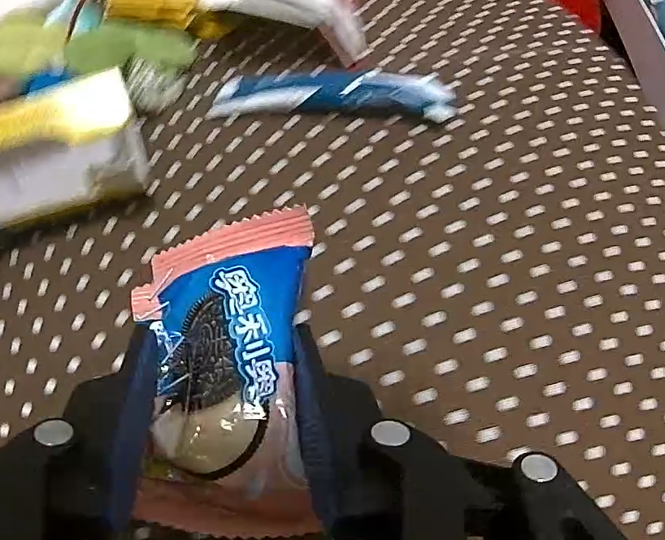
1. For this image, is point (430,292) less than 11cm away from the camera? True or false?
false
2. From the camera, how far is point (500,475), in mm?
The camera is 78mm from point (500,475).
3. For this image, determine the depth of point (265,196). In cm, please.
That's 18.3cm.
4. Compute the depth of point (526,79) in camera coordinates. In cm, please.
21.5cm from the camera.
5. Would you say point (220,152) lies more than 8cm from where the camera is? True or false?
true
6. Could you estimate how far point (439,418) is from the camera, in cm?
14.1cm or so.
